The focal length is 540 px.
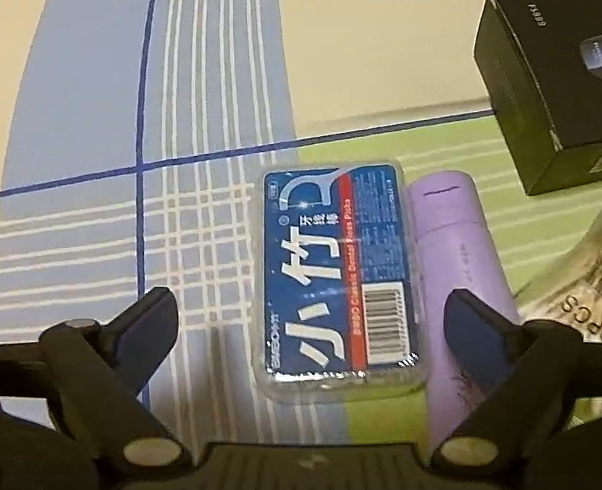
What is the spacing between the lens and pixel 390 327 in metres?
0.171

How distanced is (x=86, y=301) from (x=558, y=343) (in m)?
0.185

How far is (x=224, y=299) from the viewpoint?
21.1 centimetres

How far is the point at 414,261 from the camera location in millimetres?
180

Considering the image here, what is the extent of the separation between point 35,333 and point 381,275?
14.6 cm

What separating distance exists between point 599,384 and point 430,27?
0.721ft

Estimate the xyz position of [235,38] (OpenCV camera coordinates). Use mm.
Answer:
(-34, -104, 261)

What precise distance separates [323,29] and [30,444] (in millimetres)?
245

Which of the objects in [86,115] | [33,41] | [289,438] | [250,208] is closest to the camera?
[289,438]

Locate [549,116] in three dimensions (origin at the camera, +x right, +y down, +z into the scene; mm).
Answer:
(92, -45, 182)

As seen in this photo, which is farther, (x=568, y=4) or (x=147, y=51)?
(x=147, y=51)

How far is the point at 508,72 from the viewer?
205 millimetres

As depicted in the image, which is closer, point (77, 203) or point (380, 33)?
point (77, 203)

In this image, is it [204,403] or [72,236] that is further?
[72,236]

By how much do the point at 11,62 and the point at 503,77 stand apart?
266 mm

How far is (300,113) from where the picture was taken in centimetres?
24.1

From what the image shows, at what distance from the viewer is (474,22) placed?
0.254 metres

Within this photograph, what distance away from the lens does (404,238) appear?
0.184 meters

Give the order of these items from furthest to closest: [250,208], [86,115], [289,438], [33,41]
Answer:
[33,41], [86,115], [250,208], [289,438]

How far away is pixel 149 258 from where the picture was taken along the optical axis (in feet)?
0.723

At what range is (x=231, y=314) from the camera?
208mm

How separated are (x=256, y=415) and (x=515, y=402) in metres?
0.134

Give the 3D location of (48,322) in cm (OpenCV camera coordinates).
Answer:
(-10.7, 3.6, 21.2)
